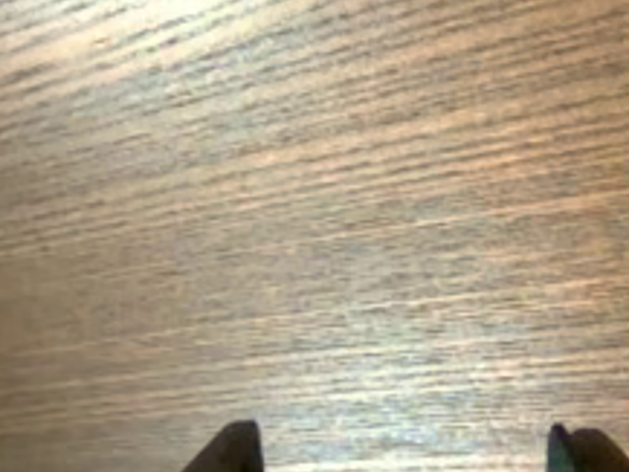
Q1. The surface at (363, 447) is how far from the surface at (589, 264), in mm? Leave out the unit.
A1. 61

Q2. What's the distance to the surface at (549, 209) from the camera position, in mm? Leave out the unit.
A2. 148

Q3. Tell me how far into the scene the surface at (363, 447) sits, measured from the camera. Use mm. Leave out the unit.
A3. 186

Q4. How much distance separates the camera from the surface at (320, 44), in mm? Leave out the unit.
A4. 153

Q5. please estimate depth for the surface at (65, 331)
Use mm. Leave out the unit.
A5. 207

